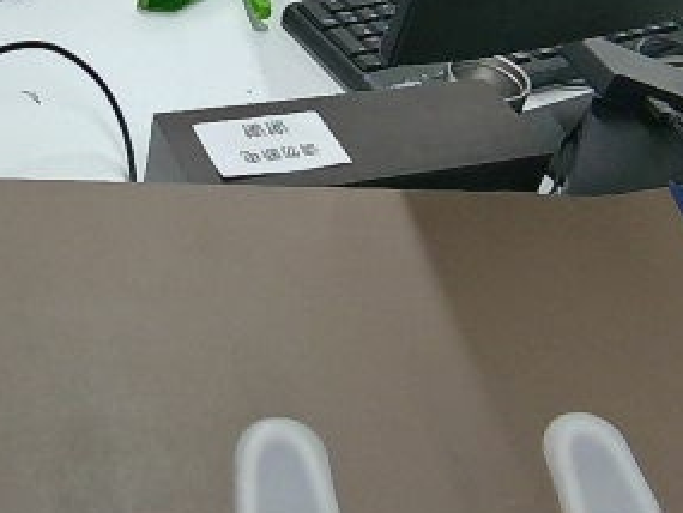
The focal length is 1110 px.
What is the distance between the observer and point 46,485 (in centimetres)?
39.1

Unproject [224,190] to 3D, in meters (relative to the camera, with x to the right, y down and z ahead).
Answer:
(-0.056, -0.031, 0.527)

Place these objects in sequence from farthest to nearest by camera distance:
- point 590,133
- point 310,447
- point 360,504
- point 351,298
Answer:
1. point 590,133
2. point 351,298
3. point 360,504
4. point 310,447

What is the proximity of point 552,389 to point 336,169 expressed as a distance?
19.2cm

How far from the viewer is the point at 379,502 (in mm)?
421

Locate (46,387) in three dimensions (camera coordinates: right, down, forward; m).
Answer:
(-0.113, 0.050, 0.421)

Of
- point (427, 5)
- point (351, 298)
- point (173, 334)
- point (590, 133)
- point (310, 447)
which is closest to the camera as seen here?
point (310, 447)

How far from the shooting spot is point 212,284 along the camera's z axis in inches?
18.91

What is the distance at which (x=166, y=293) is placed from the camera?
47.1 centimetres

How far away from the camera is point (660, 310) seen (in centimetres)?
53.3

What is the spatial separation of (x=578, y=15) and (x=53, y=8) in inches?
15.18

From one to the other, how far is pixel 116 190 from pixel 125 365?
105 millimetres

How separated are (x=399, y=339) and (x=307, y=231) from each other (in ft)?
0.23

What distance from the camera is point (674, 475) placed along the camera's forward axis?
0.46 m

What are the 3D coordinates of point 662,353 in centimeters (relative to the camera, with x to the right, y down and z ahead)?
(13.9, 4.1, 51.2)

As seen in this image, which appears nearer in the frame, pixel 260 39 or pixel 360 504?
pixel 360 504

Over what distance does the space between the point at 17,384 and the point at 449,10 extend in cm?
29.0

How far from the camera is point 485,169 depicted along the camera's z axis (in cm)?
65.1

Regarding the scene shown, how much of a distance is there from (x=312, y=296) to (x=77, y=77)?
0.33 meters

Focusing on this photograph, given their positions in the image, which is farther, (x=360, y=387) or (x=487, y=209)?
(x=487, y=209)

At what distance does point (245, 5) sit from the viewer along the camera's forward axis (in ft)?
2.79

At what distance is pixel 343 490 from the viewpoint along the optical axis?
0.42m
